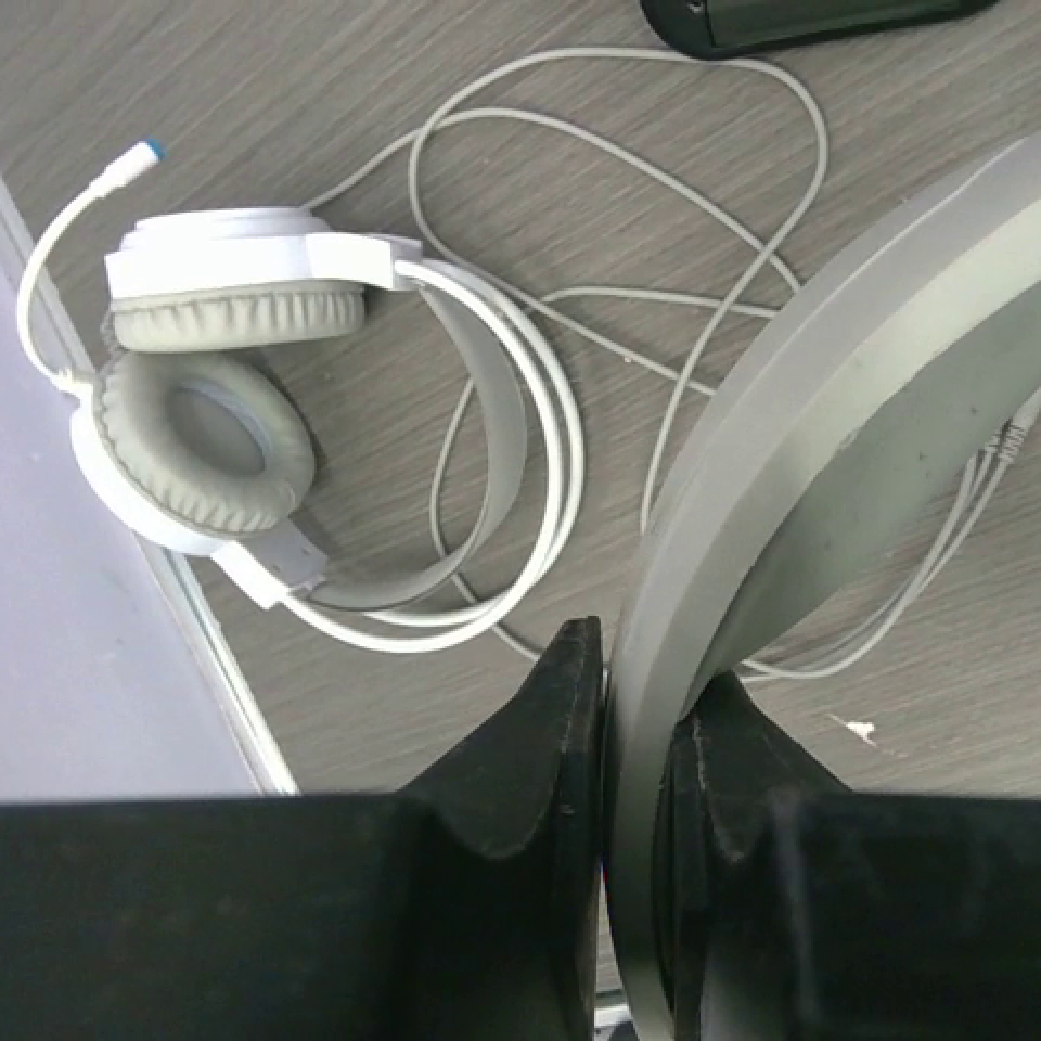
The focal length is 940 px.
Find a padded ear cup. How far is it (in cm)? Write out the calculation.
Location: (220, 319)
Edges: (114, 330), (362, 305)
Span in the image = √((362 − 114)² + (330 − 305)²) = 249 px
True span ≈ 9.9 cm
Depth = focal length × true span / span in the image = 940 × 9.9 / 249 = 37.4 cm
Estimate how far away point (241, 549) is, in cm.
43.0
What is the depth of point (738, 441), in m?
0.099
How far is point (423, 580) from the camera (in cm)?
42.8
